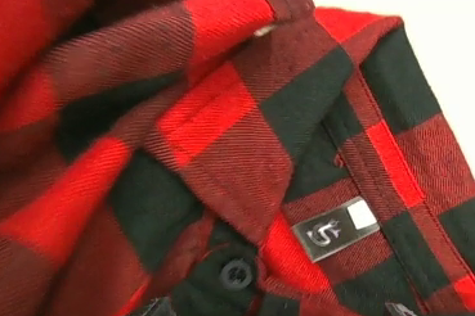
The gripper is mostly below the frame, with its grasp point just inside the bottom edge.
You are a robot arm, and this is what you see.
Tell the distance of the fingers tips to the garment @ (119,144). 2.6 inches.
